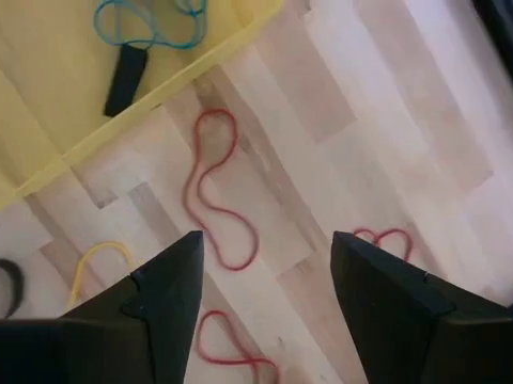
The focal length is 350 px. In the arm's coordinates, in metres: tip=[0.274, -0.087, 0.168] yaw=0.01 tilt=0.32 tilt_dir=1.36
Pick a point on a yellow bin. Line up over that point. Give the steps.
Yellow bin: pixel (9, 62)
Where the gripper would land: (238, 203)
Offset right in the picture ≈ -0.175 m
Offset up in the picture ≈ 0.109 m
Picture right, in the arm's axes = (cos(yaw), sin(yaw)) = (cos(0.01), sin(0.01)) = (1.000, 0.010)
Picture up, in the arm's axes = (-sin(yaw), cos(yaw)) = (-0.010, 1.000)
Move = offset right · picture right + offset up · picture up = -0.175 · (1.000, 0.010) + 0.109 · (-0.010, 1.000) = (-0.176, 0.107) m
New position = tip + move = (0.274, -0.087) + (-0.176, 0.107) = (0.098, 0.020) m
Distance to move = √((-0.176)² + 0.107²) = 0.206 m
Lined up to begin with (within 0.02 m)? 0.206 ≥ 0.02, so no
